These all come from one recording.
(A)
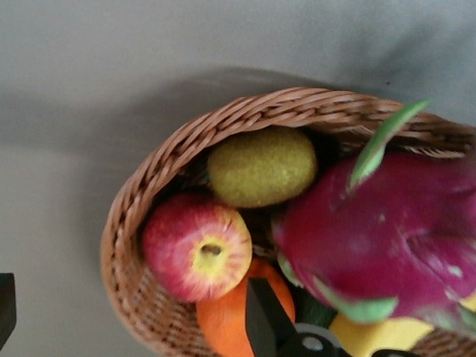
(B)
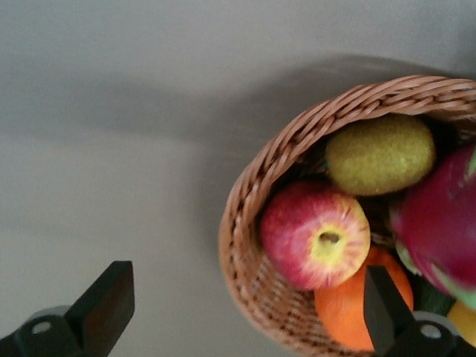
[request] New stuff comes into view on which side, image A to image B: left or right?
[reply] Left
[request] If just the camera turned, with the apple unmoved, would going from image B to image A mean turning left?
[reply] No
